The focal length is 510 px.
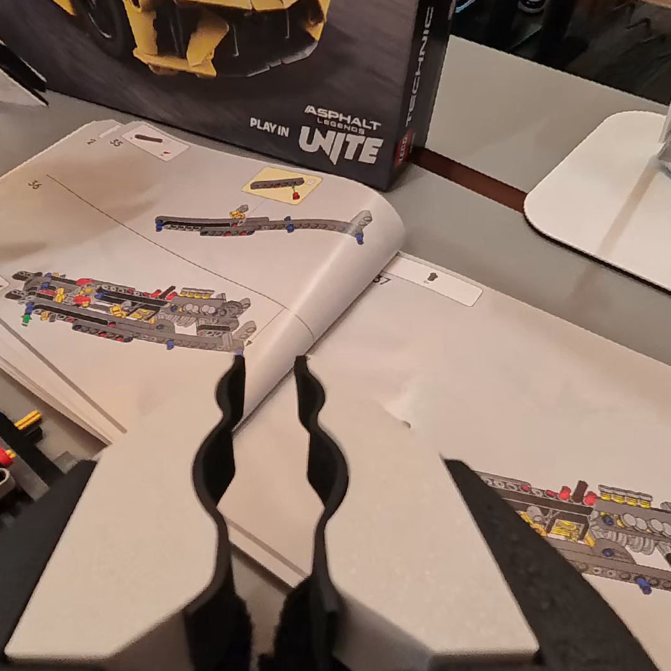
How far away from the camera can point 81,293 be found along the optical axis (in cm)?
27.8

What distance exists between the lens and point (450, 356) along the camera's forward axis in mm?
264

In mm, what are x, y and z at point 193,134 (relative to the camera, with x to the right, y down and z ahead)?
(-107, -144, 397)

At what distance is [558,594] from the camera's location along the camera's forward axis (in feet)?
0.228

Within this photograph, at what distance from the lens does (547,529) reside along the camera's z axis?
20.8 centimetres

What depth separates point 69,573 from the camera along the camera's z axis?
6.5 cm

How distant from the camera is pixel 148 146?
38.2cm

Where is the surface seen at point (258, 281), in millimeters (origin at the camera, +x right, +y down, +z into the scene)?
(-41, -26, 269)

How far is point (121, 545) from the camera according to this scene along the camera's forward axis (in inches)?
2.78

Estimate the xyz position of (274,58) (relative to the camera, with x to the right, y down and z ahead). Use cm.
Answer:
(-3.9, -15.9, 33.0)

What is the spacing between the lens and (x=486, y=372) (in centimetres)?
25.9

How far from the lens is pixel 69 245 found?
1.009 feet
